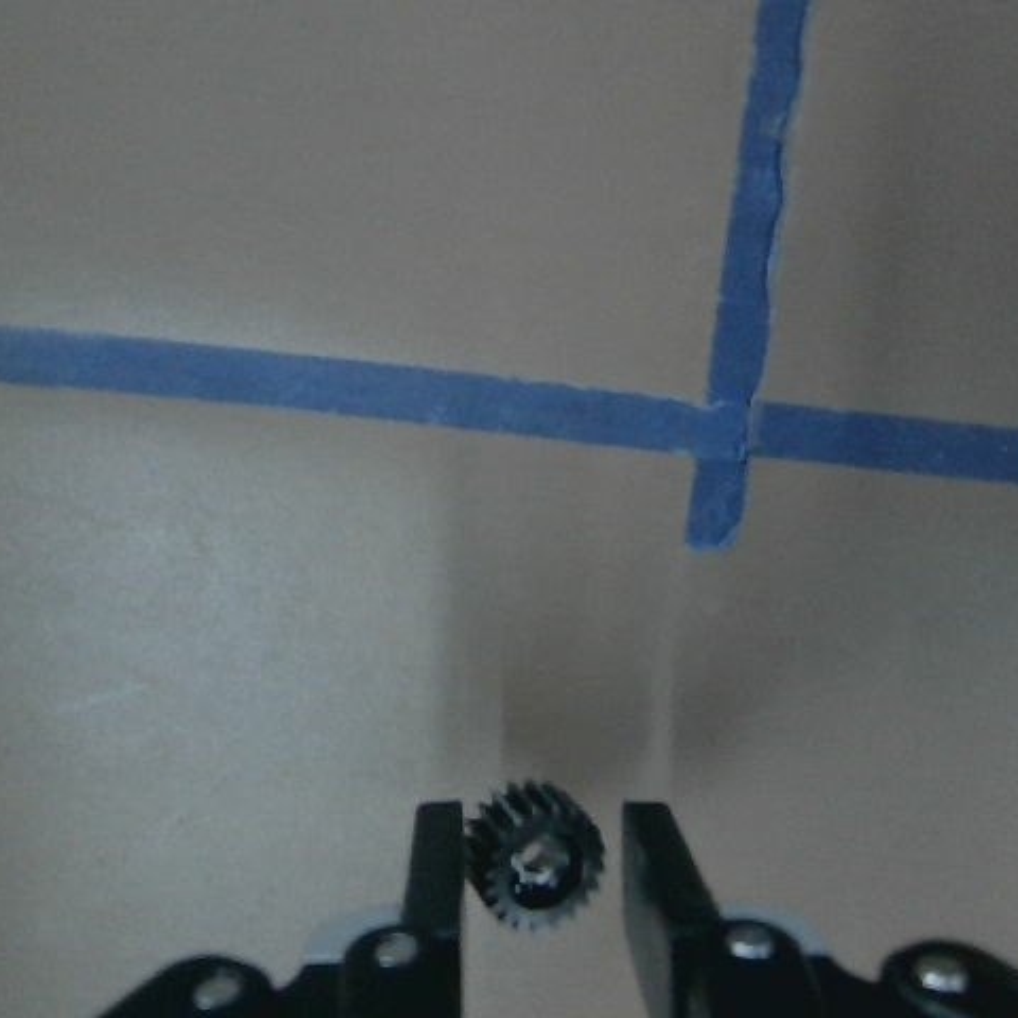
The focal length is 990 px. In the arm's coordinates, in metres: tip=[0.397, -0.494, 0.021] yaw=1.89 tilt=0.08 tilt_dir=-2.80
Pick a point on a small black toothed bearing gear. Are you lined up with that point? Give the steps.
Small black toothed bearing gear: pixel (533, 859)
Going straight down, the gripper lands at: (538, 848)
Offset right in the image ≈ -0.001 m
Offset up in the image ≈ -0.002 m
Image right, in the arm's axes = (cos(yaw), sin(yaw)) = (cos(1.89), sin(1.89)) = (-0.314, 0.949)
Image up, in the arm's axes = (-sin(yaw), cos(yaw)) = (-0.949, -0.314)
Move = offset right × image right + offset up × image up = -0.001 × (-0.314, 0.949) + (-0.002) × (-0.949, -0.314) = (0.002, 0.000) m
New position = tip + move = (0.397, -0.494) + (0.002, 0.000) = (0.399, -0.494) m
Length of the move = √(0.002² + 0.000²) = 0.002 m
Lined up (within 0.02 m)? 0.002 < 0.02, so yes
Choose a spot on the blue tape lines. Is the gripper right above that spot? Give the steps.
Blue tape lines: pixel (730, 425)
Going straight down, the gripper lands at: (538, 848)
Offset right in the image ≈ 0.037 m
Offset up in the image ≈ 0.072 m
Image right, in the arm's axes = (cos(yaw), sin(yaw)) = (cos(1.89), sin(1.89)) = (-0.314, 0.949)
Image up, in the arm's axes = (-sin(yaw), cos(yaw)) = (-0.949, -0.314)
Move = offset right × image right + offset up × image up = 0.037 × (-0.314, 0.949) + 0.072 × (-0.949, -0.314) = (-0.080, 0.013) m
New position = tip + move = (0.397, -0.494) + (-0.080, 0.013) = (0.317, -0.481) m
Length of the move = √((-0.080)² + 0.013²) = 0.081 m
Lined up (within 0.02 m)? 0.081 ≥ 0.02, so no
